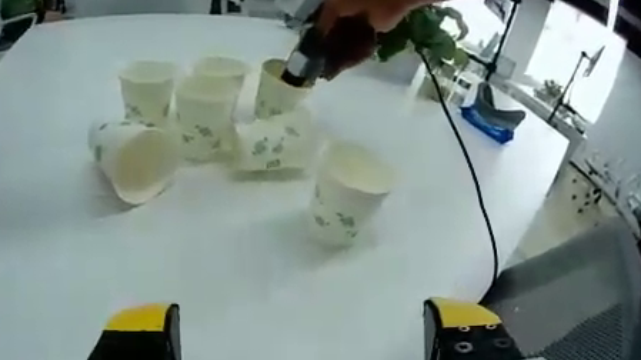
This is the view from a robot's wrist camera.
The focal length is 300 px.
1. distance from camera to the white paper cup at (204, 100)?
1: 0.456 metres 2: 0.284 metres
2
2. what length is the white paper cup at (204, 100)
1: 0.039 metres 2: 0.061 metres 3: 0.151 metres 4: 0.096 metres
4
